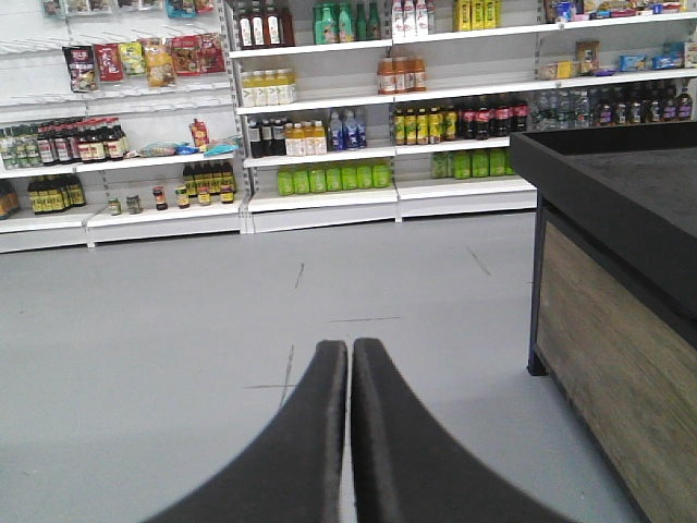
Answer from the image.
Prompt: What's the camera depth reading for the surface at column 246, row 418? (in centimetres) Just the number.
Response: 156

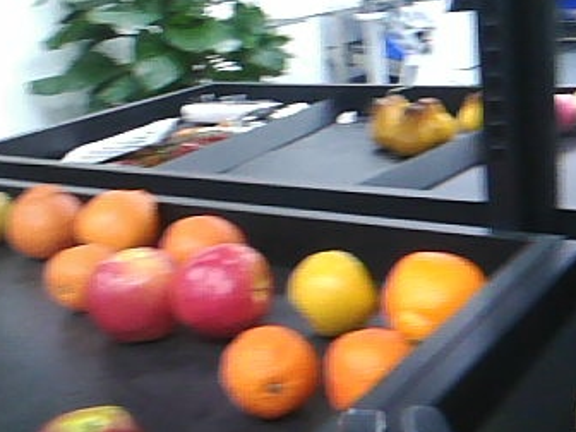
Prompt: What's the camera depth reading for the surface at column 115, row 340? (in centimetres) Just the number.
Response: 88

